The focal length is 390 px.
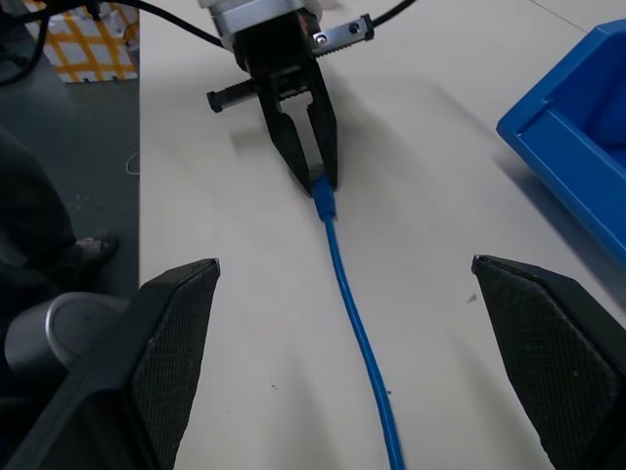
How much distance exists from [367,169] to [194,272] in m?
0.184

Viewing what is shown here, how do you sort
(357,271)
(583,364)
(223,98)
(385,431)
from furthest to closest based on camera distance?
1. (223,98)
2. (357,271)
3. (385,431)
4. (583,364)

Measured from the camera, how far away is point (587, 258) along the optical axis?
19.9cm

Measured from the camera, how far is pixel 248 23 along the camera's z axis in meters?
0.185

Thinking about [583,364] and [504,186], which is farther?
[504,186]

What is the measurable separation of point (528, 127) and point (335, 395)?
0.172 m

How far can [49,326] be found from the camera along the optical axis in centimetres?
32.3

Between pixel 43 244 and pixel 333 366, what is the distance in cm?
92.5

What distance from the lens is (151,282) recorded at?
0.081 metres

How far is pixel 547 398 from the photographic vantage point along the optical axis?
0.237 ft

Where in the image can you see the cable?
[358, 324]

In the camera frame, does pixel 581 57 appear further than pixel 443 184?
No

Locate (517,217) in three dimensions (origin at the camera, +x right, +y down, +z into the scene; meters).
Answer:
(0.120, -0.010, 0.219)

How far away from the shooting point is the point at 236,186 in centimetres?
25.6

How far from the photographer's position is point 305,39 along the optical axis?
21.8 centimetres

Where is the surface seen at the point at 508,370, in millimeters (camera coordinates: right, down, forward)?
(46, 31, 87)

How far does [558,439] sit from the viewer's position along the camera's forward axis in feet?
0.227

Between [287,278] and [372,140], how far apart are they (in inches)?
4.82
